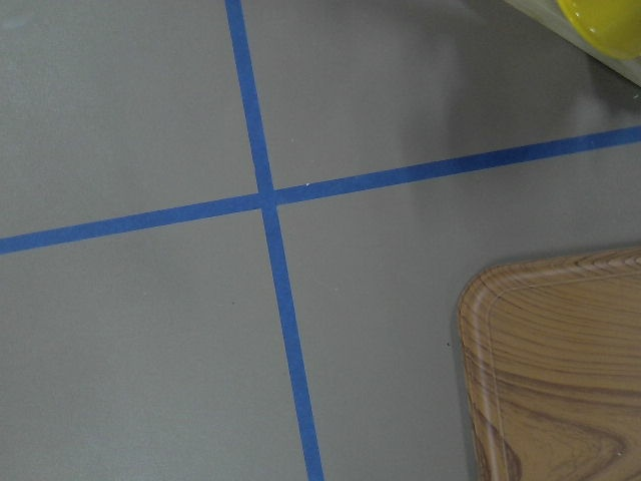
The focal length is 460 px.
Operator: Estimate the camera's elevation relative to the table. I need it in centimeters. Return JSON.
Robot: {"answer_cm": 29.8}
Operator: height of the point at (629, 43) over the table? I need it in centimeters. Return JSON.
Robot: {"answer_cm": 6.5}
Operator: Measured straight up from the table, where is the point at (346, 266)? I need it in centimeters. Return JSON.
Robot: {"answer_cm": 0.0}
